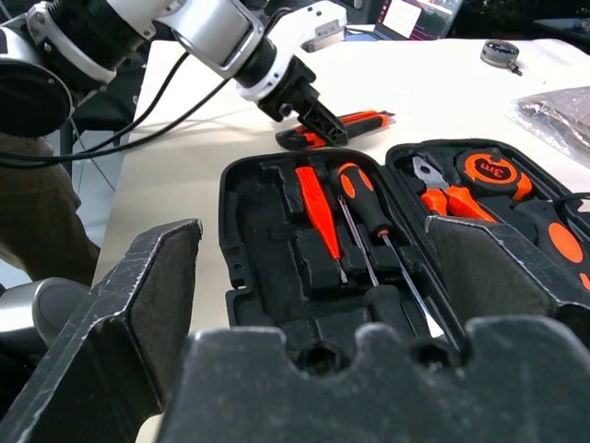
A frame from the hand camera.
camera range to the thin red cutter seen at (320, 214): 281 millimeters
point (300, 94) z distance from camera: 345 millimeters
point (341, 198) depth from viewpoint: 299 millimeters
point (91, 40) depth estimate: 267 millimeters
